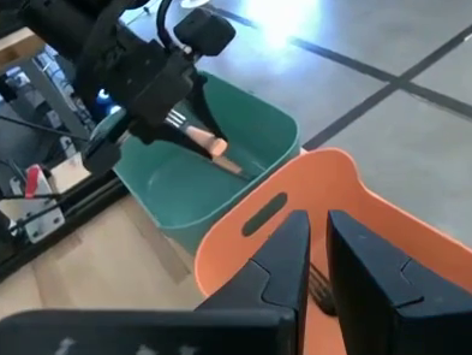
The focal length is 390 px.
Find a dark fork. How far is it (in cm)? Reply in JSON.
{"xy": [320, 288], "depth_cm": 40.5}
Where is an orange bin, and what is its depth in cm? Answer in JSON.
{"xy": [317, 183], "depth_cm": 40.3}
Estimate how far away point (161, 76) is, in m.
0.300
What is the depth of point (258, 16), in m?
3.055
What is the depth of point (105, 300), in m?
0.470
